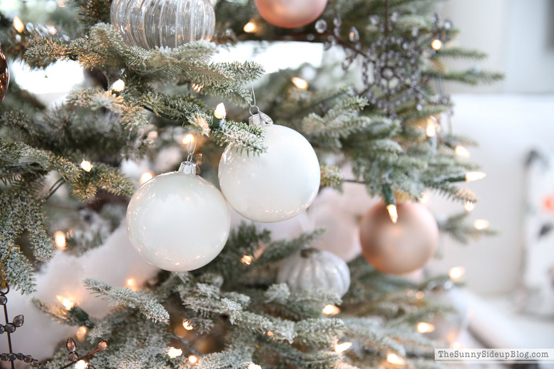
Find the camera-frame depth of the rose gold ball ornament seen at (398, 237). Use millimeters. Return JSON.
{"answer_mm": 585}
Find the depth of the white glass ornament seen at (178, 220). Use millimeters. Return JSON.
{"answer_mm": 406}
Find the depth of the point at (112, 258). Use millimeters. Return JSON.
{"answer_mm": 524}
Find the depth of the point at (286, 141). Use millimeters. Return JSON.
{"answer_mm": 411}
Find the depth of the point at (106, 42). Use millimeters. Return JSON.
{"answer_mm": 401}
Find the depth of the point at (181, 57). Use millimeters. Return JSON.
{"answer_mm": 386}
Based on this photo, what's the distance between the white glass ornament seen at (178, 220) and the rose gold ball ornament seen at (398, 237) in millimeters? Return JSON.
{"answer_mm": 270}
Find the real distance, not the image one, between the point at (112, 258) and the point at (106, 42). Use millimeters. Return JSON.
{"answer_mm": 214}
